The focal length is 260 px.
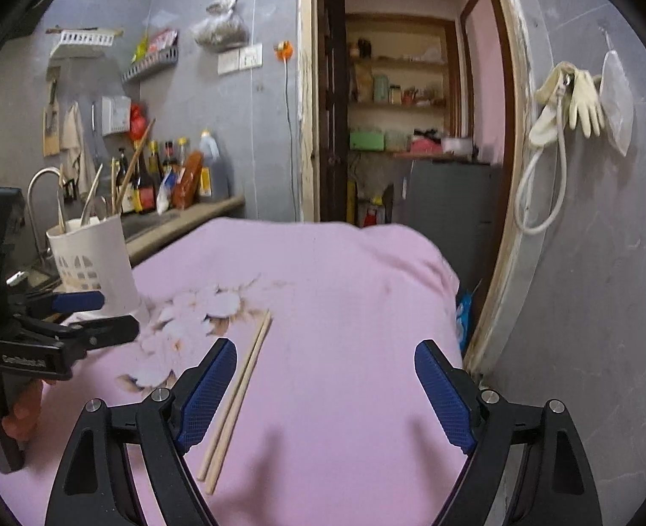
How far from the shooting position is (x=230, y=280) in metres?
0.34

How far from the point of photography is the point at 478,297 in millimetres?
996

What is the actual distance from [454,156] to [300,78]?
791mm

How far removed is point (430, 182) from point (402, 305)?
0.95 metres

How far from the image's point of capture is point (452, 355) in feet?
0.67

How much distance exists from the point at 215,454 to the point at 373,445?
10.4 cm

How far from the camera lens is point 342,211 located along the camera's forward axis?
160.0cm

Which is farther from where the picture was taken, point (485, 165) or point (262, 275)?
point (485, 165)

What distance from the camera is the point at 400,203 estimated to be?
1.29 m

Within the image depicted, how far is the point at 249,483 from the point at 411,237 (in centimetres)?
39.4

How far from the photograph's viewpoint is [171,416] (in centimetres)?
6.0

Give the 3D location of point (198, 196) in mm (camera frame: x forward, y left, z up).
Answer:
(798, 420, 226)

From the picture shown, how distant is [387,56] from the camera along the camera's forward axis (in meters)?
1.54

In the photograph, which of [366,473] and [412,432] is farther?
[412,432]

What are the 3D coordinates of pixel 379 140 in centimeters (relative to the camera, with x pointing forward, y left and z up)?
(172.5, -40.6, 88.7)

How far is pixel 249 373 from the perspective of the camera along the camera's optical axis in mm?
197

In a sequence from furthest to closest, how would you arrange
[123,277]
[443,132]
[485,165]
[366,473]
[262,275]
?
[443,132] > [485,165] > [262,275] > [123,277] > [366,473]

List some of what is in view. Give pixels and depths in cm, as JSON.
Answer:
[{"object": "chopsticks", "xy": [236, 399], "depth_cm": 17.1}]
